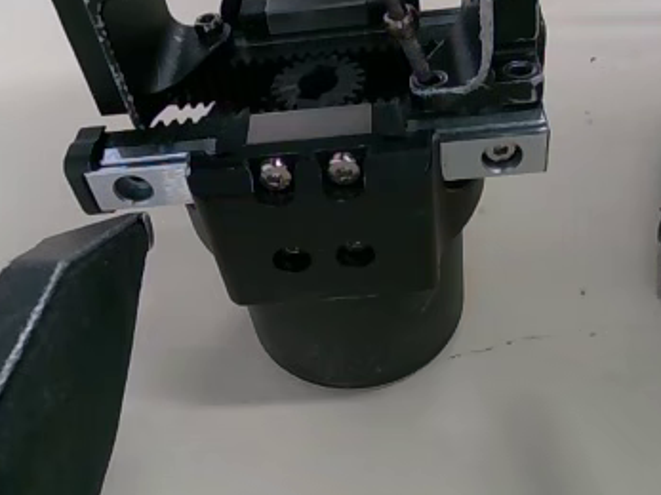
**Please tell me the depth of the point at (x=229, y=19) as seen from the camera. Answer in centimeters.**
12.6 centimeters

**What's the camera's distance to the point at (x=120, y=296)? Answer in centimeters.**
8.9 centimeters

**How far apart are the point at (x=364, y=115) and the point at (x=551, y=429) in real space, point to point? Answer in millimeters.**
72 millimeters

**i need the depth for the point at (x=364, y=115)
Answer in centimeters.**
10.6 centimeters

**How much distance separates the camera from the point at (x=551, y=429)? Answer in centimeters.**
13.9 centimeters

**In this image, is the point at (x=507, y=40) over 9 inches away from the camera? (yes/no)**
no

